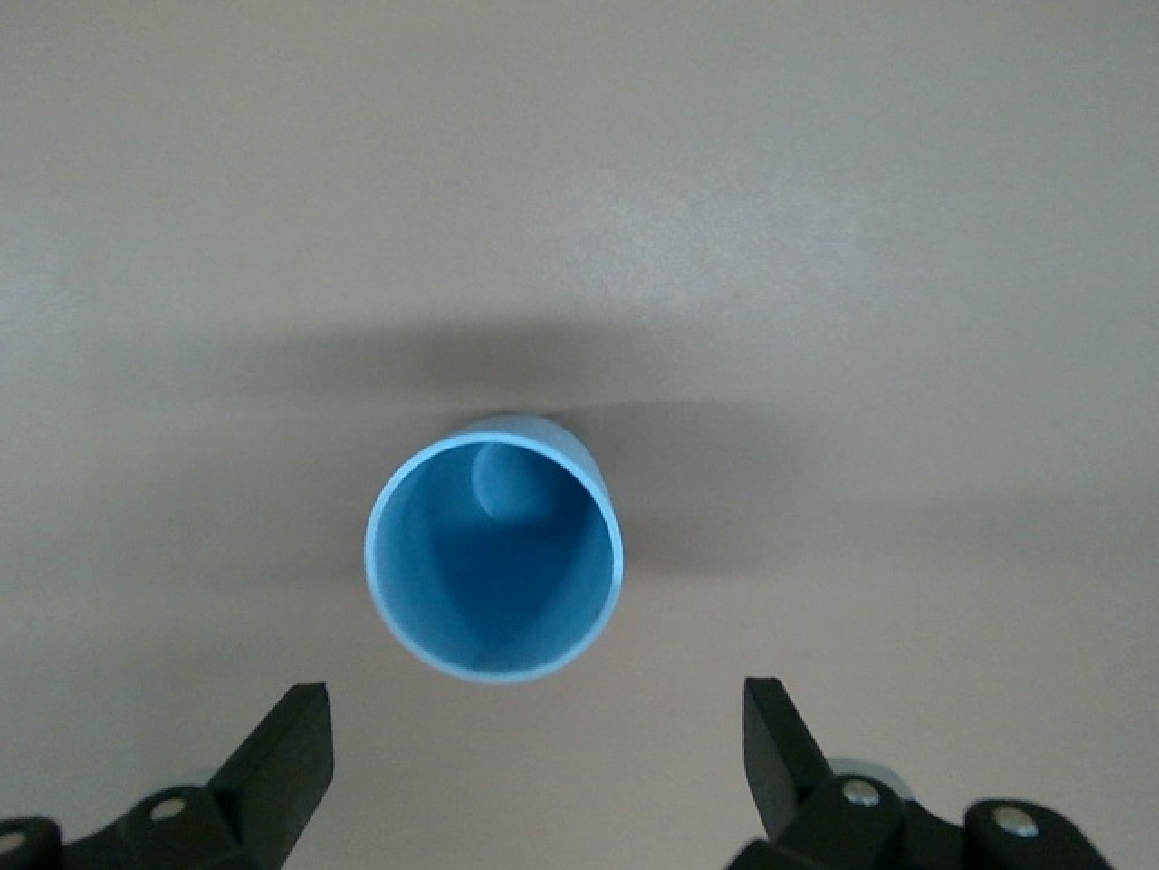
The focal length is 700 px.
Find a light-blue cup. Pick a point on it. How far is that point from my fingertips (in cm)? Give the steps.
Where the fingertips would meet: pixel (537, 693), depth ~ 16.4 cm
Light-blue cup: pixel (493, 533), depth ~ 31.7 cm
Ahead = object depth - fingertip depth = 31.7 - 16.4 = 15.3 cm
Right of the fingertips ~ -3.0 cm
Down from the fingertips ~ -1.7 cm
Total distance = sqrt(ahead**2 + right**2 + down**2) = sqrt(15.3**2 + (-3.0)**2 + (-1.7)**2) = 15.7 cm
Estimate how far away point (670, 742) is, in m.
0.34
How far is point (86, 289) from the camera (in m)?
0.31
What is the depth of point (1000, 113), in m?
0.28
